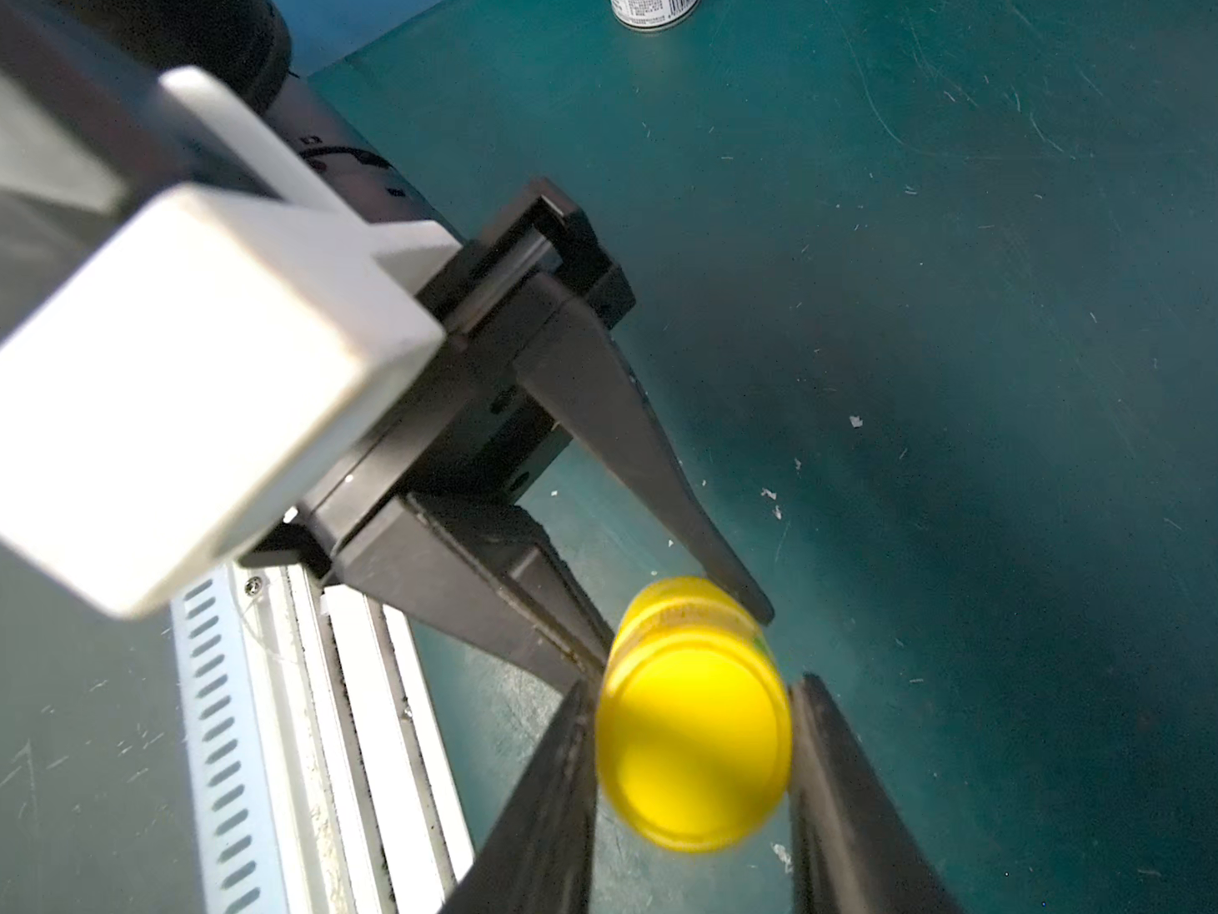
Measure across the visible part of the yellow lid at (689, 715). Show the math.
True size ≈ 3.0 cm
Edges: (596, 715), (789, 715)
Apparent size = 789 − 596 = 193 px
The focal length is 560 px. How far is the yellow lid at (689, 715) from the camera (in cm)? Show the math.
Distance from the camera = focal length × true size / apparent size = 560 × 3.0 / 193 = 8.7 cm
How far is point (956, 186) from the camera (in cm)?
35.0
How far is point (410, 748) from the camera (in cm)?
28.9
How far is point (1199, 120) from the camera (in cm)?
34.0
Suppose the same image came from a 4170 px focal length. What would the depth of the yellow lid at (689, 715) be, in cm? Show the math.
Distance from the camera = focal length × true size / apparent size = 4170 × 3.0 / 193 = 64.8 cm
